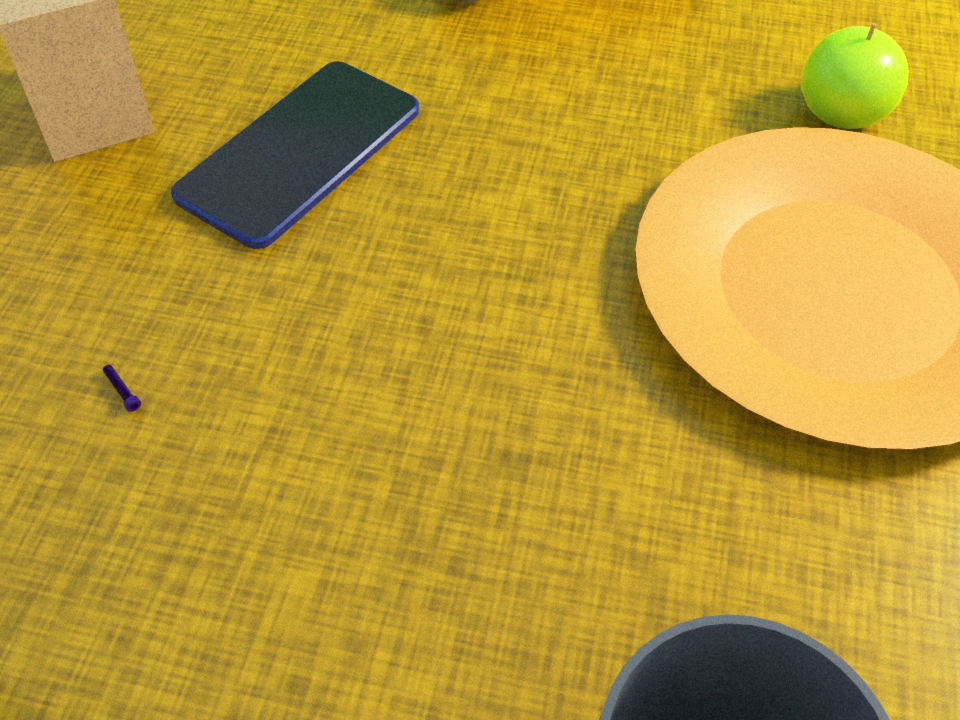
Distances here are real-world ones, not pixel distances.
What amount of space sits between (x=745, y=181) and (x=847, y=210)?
0.06 m

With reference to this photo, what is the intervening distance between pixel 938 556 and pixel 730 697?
14.3cm

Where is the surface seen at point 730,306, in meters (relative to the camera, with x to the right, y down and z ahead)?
(0.131, -0.028, 0.546)

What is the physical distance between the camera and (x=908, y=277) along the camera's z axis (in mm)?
559

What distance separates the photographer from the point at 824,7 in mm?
709

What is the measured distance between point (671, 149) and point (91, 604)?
40.2cm

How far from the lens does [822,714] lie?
0.35 metres

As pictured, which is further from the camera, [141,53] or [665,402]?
[141,53]

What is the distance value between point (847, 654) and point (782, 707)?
0.275 ft

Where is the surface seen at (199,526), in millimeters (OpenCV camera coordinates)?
(-126, 75, 470)

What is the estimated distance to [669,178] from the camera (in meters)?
0.58

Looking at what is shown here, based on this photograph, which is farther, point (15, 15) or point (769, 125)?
point (769, 125)

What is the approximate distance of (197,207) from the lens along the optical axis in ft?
1.89

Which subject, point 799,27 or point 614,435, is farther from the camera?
point 799,27

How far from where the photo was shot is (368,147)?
60.8cm

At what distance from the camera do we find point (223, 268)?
1.842ft

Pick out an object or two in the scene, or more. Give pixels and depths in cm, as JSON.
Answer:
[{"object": "phone", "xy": [294, 154], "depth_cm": 60.3}]

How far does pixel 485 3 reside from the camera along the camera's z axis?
2.316 ft
